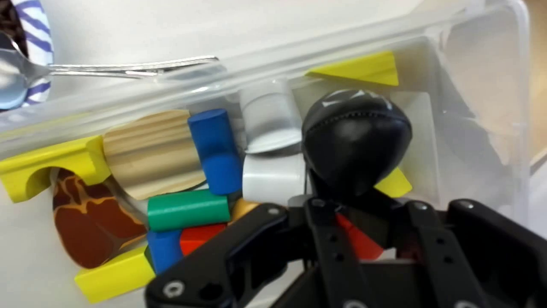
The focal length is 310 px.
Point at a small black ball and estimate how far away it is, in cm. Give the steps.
Position in the image: (356, 141)
Opposite edges: (312, 171), (393, 103)
Apparent span = sqrt((393 - 312)^2 + (171 - 103)^2) = 106 px
Real span ≈ 4.6 cm
Depth = focal length * real span / apparent span = 310 * 4.6 / 106 = 13.5 cm
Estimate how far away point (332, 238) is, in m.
0.10
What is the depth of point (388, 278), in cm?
8.9
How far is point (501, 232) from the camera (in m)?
0.11
